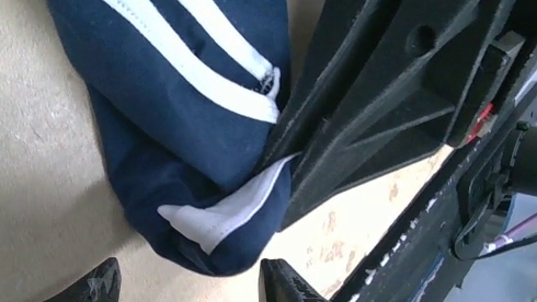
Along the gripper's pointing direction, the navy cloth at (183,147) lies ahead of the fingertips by 1in.
